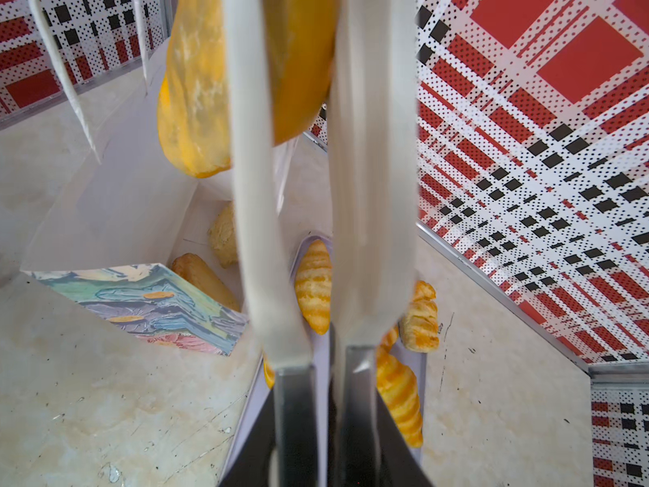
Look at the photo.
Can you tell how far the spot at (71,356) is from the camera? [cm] Roughly 31.6 centimetres
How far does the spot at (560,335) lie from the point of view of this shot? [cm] Roughly 64.3 centimetres
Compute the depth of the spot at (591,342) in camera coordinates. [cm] Roughly 61.6 centimetres
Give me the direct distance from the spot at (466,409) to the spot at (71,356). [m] Roughly 0.579 metres
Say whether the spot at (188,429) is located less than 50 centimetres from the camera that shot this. Yes
